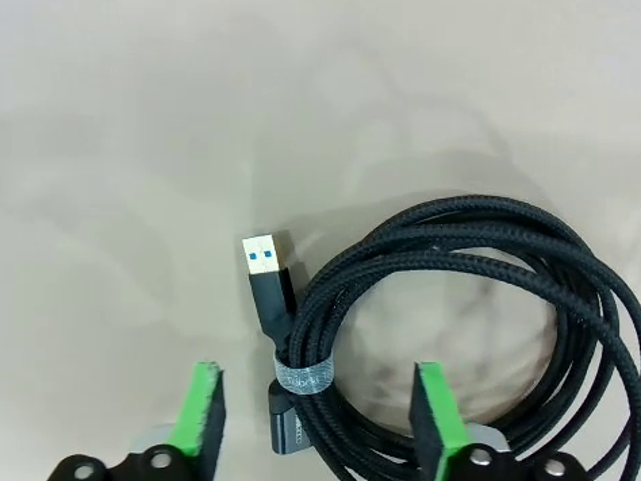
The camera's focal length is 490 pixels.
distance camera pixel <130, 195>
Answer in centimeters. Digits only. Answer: 16.2
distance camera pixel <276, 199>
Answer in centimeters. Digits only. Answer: 16.1
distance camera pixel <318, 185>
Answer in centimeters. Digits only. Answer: 15.9
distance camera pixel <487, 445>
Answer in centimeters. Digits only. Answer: 10.3
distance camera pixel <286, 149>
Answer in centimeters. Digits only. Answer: 15.6
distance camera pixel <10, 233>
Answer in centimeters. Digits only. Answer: 16.7
